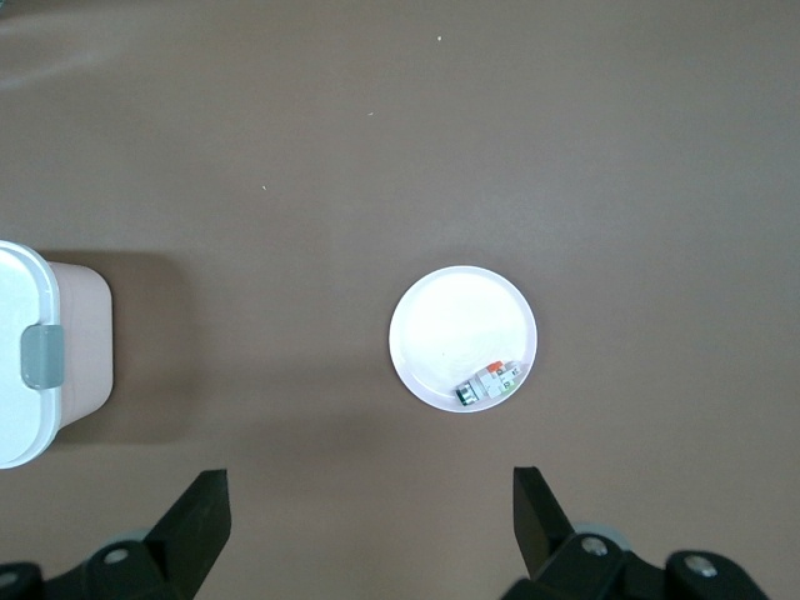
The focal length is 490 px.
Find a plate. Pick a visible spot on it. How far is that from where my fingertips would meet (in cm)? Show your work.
Where the fingertips would meet: at (371, 478), depth: about 16.4 cm
Plate: at (463, 319), depth: about 61.9 cm
Ahead = object depth - fingertip depth = 61.9 - 16.4 = 45.5 cm
Right of the fingertips: about 8.8 cm
Down from the fingertips: about -3.8 cm
Total distance = sqrt(ahead^2 + right^2 + down^2) = sqrt(45.5^2 + 8.8^2 + (-3.8)^2) = 46.5 cm
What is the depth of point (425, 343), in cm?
62.2
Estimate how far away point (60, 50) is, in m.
0.63
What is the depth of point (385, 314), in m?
0.63
